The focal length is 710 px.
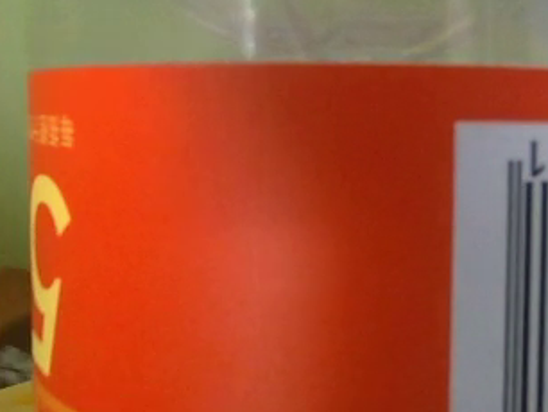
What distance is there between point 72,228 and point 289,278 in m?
0.020

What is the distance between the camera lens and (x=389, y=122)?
0.164 ft

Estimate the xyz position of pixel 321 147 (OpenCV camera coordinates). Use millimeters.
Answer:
(3, -4, 50)

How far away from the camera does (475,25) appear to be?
0.053 metres

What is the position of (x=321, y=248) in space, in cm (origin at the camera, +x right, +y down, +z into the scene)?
(0.3, 0.3, 5.1)

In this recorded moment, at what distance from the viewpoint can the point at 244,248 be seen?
0.052m

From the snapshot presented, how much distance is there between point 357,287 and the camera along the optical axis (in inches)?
2.00

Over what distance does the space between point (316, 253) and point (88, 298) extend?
0.066 ft

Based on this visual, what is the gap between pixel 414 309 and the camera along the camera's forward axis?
5.1cm

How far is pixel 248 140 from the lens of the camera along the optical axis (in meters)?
0.051

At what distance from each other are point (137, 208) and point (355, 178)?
1.7 centimetres

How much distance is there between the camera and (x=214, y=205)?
0.052 meters

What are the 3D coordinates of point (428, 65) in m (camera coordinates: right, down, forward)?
(0.011, -0.010, 0.050)

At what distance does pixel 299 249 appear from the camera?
0.167ft

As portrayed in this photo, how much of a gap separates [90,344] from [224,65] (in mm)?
25

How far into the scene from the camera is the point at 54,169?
6.2cm
